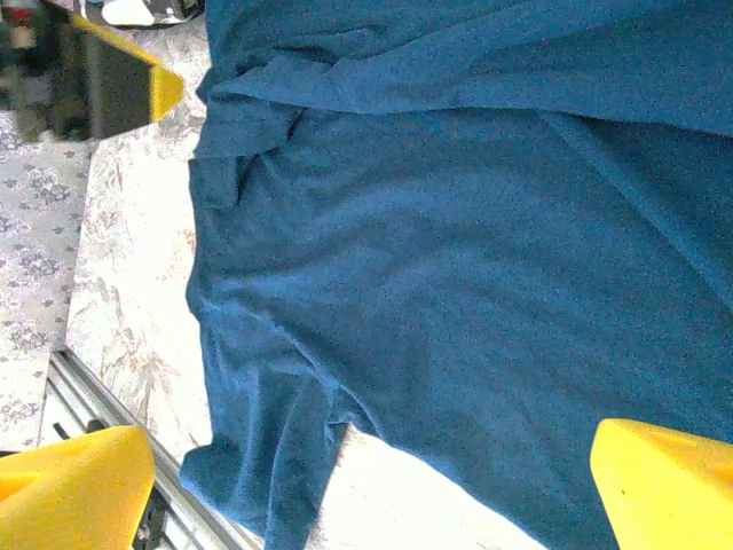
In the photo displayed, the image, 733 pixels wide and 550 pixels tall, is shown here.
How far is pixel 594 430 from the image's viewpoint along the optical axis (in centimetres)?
19.5

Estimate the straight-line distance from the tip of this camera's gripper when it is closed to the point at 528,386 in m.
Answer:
0.15

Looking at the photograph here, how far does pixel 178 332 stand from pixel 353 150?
0.883 feet

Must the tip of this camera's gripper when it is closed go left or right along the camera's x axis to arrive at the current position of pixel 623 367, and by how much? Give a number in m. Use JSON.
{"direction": "right", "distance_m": 0.108}

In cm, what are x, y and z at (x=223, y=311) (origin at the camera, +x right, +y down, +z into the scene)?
(-12.3, 3.0, 38.3)

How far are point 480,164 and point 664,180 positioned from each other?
0.280 feet

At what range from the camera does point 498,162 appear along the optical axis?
230 mm

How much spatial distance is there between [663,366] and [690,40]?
0.432ft

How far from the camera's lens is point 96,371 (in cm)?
57.8

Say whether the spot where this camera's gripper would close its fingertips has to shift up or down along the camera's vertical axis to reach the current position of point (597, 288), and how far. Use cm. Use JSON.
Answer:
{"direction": "up", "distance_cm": 3.0}

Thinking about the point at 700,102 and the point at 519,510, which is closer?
the point at 700,102

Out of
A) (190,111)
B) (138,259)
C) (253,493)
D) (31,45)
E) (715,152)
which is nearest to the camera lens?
(715,152)

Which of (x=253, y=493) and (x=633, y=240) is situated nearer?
(x=633, y=240)

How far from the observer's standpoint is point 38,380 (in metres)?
0.70

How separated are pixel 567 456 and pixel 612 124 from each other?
0.15 metres

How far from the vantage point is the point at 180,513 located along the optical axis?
0.42 meters

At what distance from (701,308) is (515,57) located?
14.3cm

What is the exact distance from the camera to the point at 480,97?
22.7 centimetres

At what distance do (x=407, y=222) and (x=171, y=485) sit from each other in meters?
0.37

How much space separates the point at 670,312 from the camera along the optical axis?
17.9cm

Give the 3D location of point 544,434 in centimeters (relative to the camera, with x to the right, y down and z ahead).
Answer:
(8.3, 7.5, 21.0)

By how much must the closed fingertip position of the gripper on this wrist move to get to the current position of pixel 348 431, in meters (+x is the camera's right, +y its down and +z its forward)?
(-0.014, 0.067, 0.199)

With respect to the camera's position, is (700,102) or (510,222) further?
(510,222)

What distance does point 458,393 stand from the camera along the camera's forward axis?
0.784 feet

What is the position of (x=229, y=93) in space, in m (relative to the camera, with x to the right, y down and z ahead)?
(-0.103, -0.135, 0.331)

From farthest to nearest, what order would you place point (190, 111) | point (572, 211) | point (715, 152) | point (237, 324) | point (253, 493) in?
point (190, 111) > point (237, 324) > point (253, 493) > point (572, 211) > point (715, 152)

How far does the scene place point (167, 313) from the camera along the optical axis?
46.0cm
